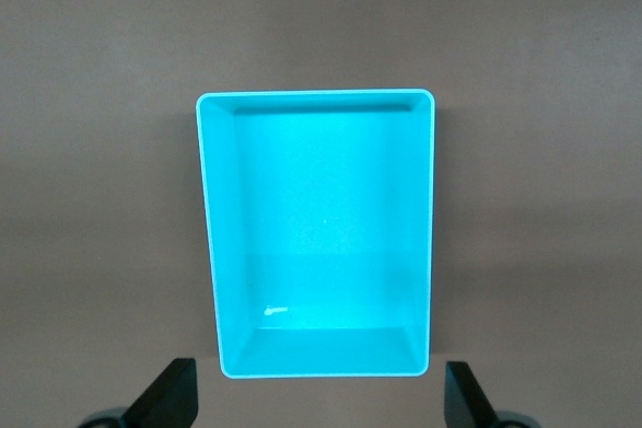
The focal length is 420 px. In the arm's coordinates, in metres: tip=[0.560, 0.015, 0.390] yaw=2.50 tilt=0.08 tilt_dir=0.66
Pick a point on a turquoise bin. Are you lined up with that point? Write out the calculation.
Turquoise bin: at (317, 176)
Spot straight below the gripper: (347, 207)
Gap right in the picture ≈ -0.037 m
Gap up in the picture ≈ 0.039 m
Picture right, in the arm's axes = (cos(yaw), sin(yaw)) = (cos(2.50), sin(2.50)) = (-0.801, 0.598)
Picture up, in the arm's axes = (-sin(yaw), cos(yaw)) = (-0.598, -0.801)
Move = gap right * picture right + gap up * picture up = -0.037 * (-0.801, 0.598) + 0.039 * (-0.598, -0.801) = (0.006, -0.053) m
Target = tip + move = (0.560, 0.015) + (0.006, -0.053) = (0.566, -0.038) m
Distance to move = sqrt(0.006^2 + (-0.053)^2) = 0.053 m
Lined up (within 0.02 m)? 0.053 >= 0.02, so no
